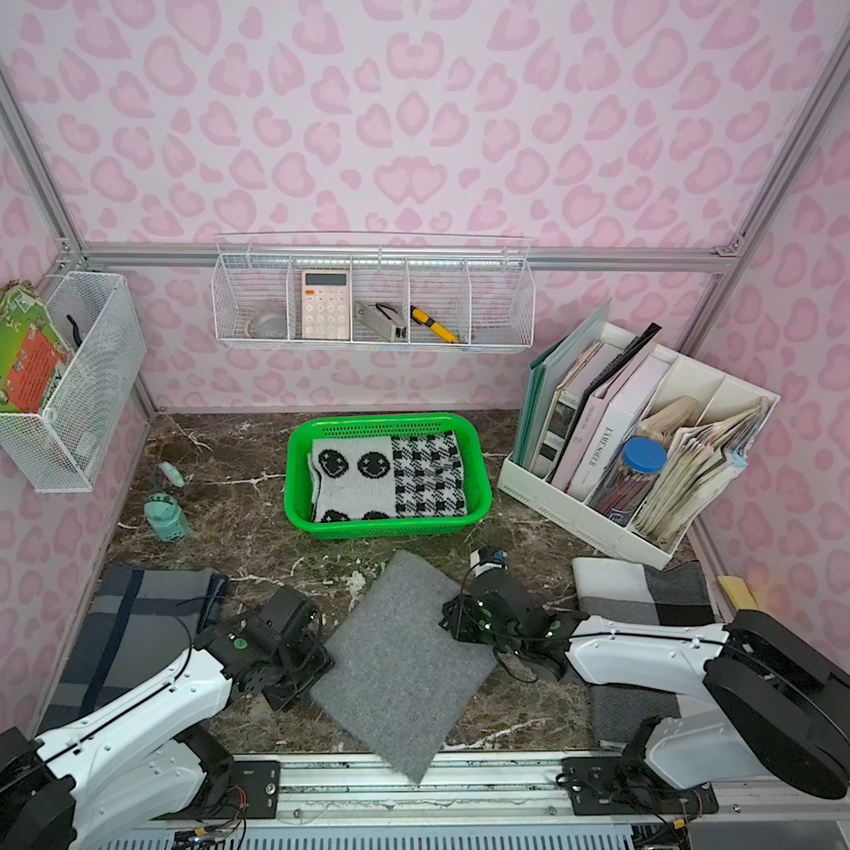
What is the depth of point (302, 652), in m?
0.758
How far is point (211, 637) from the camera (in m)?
0.606
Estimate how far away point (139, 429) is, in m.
1.257
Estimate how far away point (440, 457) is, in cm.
106.6
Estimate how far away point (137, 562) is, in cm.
99.0
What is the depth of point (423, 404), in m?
1.264
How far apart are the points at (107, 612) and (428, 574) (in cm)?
55.1
